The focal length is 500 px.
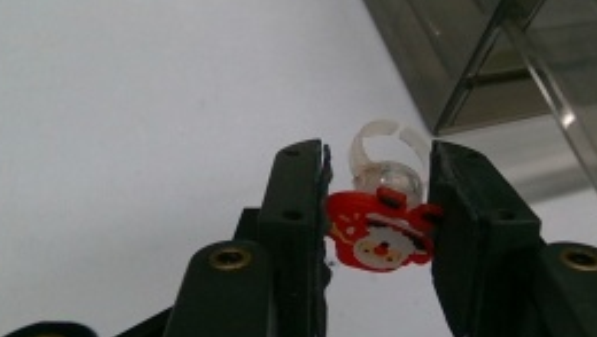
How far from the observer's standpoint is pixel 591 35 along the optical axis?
134mm

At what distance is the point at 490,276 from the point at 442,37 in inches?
5.68

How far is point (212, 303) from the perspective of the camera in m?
0.066

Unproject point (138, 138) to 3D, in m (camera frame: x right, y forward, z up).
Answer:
(-0.065, 0.211, 0.012)

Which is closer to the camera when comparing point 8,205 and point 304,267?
point 304,267

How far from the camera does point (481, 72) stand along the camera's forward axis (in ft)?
0.620

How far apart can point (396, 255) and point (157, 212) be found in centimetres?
12.5

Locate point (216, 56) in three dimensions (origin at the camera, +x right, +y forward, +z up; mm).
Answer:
(-38, 240, 53)

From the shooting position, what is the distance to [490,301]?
79mm

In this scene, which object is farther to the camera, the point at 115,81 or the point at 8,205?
the point at 115,81

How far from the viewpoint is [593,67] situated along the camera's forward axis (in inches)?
5.32

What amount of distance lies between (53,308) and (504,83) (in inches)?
7.38

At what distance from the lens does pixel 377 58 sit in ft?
0.812

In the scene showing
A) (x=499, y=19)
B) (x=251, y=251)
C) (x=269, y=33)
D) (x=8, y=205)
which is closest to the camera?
(x=251, y=251)

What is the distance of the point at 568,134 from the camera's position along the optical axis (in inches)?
5.81

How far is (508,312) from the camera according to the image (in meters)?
0.079

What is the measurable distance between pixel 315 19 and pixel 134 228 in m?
0.139

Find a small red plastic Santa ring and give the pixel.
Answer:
[382,228]
